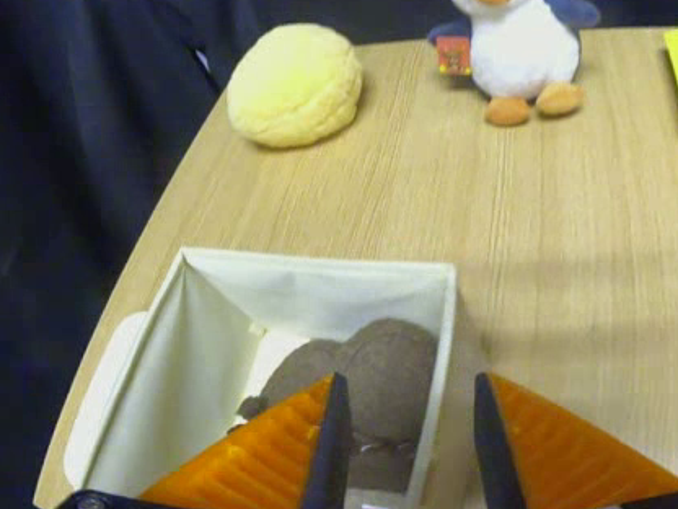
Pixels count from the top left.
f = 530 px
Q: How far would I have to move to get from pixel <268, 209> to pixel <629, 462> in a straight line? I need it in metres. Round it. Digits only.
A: 0.51
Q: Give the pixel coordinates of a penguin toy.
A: <510, 31>
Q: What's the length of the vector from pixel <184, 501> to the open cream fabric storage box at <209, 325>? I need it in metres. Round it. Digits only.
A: 0.31
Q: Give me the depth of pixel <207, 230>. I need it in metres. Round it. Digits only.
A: 0.59
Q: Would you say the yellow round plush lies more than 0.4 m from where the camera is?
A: Yep
